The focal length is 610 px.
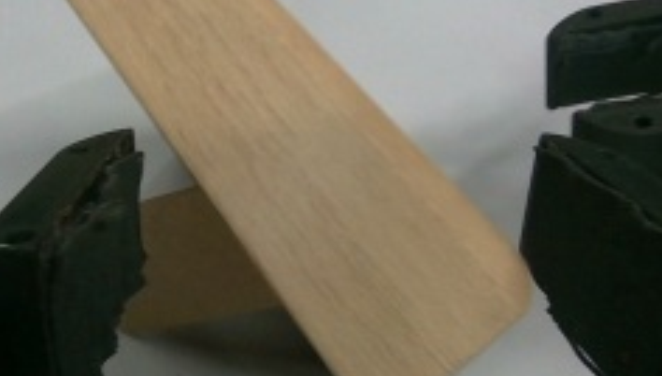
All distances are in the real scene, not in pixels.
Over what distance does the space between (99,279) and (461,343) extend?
0.047 meters

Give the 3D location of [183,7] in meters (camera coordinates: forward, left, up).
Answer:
(0.100, 0.025, 0.031)

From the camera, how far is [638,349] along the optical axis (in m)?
0.077

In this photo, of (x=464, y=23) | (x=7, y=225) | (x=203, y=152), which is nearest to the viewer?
(x=7, y=225)

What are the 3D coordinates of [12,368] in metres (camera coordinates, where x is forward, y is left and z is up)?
(0.068, 0.036, -0.021)

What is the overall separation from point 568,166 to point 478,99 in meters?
0.198

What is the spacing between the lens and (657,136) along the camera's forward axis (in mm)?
123

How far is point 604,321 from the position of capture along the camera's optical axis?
83mm

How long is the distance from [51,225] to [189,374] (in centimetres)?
12.5

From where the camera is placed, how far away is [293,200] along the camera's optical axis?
0.086 meters

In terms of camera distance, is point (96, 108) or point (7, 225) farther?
point (96, 108)

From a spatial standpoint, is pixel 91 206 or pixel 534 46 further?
pixel 534 46

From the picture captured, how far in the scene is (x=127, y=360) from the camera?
0.586 feet

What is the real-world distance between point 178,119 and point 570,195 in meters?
0.058

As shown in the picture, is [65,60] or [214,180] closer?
[214,180]

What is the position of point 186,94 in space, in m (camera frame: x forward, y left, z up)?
(0.093, 0.023, 0.015)

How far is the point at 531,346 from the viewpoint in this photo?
215mm

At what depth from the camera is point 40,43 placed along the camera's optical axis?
0.240m

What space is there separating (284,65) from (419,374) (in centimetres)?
4.9

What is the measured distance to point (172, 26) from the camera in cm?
9.9

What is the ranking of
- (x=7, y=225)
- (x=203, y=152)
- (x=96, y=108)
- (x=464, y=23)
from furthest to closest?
1. (x=464, y=23)
2. (x=96, y=108)
3. (x=203, y=152)
4. (x=7, y=225)

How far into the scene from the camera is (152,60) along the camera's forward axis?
3.78 inches
